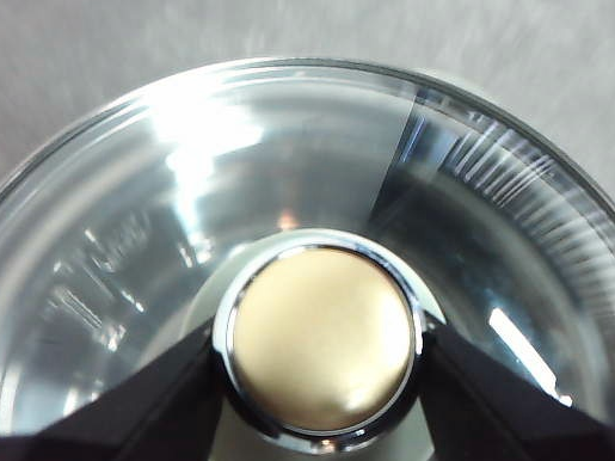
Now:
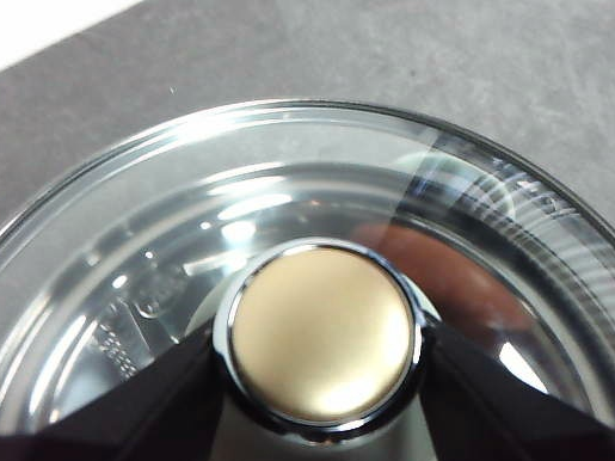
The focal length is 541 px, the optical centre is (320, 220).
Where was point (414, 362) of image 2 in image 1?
moved
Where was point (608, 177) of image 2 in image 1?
[598, 87]
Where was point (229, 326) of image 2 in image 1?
moved
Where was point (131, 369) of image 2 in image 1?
[80, 366]
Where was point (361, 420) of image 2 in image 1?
moved
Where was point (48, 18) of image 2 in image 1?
out of view
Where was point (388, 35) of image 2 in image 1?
out of view
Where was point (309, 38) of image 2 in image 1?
out of view
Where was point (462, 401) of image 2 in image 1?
on the gripper
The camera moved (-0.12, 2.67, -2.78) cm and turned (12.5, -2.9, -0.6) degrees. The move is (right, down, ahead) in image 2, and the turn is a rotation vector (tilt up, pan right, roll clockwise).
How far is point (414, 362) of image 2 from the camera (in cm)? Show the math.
In image 1: it moved, so can't triangulate
Estimated depth ~ 10.3 cm
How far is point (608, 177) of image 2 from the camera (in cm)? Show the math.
In image 1: (598, 87)
Lens distortion: small
With the camera's turn undone = (598, 87) rotated by (-12.5, 2.9, 0.6) degrees = (626, 209)
Disparity in y = 209 - 177 = 32 px
Pixels from centre = 209 - 220 = -11 px
Depth = (focal length * move down - pixels from centre * move ahead) / disparity = (541 * 2.67 - (-11) * (-2.78)) / 32 = (1444.47 - 30.58) / 32 = 1413.89 / 32 = 44.2 cm
